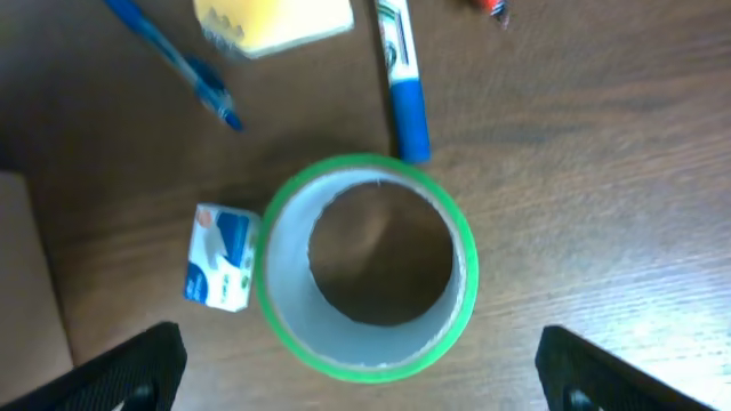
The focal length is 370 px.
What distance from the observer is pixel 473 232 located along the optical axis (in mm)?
184

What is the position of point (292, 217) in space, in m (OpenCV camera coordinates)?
(-0.031, 0.006, 0.164)

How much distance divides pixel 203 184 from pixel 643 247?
0.23 metres

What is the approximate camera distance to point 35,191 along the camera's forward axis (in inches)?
9.33

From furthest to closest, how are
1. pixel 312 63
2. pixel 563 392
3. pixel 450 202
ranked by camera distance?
pixel 312 63
pixel 450 202
pixel 563 392

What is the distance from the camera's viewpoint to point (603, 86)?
6.83 inches

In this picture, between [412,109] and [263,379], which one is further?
[263,379]

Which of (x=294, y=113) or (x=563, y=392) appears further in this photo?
(x=294, y=113)

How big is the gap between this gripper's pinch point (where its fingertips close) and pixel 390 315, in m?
0.10

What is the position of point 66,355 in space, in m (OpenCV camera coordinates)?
(-0.182, 0.093, 0.226)

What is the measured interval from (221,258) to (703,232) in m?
0.23

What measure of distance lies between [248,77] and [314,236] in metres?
0.10

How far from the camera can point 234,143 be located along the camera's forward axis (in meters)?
0.21

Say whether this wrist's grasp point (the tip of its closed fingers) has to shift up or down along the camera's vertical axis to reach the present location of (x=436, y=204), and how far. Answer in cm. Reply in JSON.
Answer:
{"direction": "up", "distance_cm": 3.5}

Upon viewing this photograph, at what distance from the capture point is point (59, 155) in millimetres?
234

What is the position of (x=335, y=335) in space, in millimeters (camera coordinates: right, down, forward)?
(-12, 60, 171)

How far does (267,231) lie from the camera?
0.15m

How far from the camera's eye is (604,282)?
0.17 m

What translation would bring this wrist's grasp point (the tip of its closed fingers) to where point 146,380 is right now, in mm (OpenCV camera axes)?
(-46, 3, -16)

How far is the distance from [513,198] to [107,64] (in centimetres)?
25.0

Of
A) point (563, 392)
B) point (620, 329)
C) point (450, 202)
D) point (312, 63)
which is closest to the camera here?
point (563, 392)

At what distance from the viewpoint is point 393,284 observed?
7.54 inches

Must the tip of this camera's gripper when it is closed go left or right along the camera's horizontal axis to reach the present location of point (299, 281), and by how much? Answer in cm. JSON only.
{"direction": "left", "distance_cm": 3.0}

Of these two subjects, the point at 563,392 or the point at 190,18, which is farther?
the point at 190,18

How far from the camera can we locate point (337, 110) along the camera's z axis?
0.20m

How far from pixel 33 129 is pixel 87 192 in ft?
0.19

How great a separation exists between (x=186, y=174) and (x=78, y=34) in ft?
0.39
